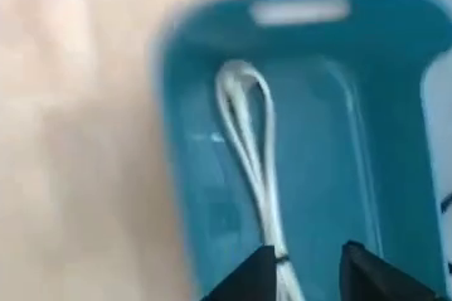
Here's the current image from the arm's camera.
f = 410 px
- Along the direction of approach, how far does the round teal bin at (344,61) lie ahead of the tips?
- 15.4cm
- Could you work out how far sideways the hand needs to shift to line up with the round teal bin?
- right by 3.5cm
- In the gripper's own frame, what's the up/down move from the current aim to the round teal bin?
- up by 4.3cm
